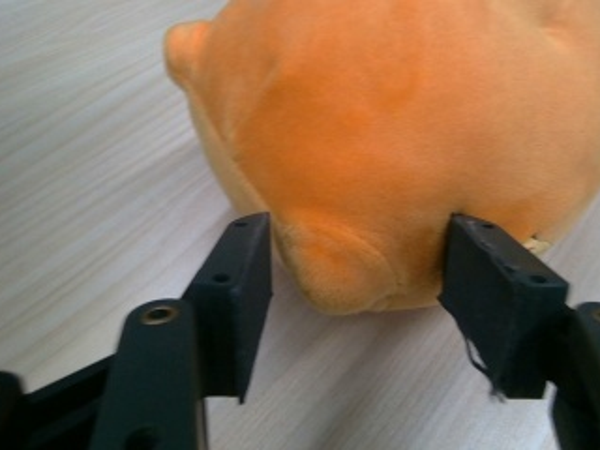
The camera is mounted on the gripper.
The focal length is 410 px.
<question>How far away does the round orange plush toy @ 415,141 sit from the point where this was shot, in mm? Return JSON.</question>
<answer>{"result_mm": 106}</answer>
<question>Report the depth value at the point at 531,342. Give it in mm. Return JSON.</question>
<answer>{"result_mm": 71}</answer>
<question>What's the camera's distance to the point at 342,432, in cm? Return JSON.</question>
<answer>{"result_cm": 13.1}</answer>
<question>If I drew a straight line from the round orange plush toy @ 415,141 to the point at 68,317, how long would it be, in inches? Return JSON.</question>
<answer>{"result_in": 5.5}</answer>
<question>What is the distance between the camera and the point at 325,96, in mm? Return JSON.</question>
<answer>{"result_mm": 106}</answer>
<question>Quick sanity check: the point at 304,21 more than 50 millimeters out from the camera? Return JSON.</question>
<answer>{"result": true}</answer>
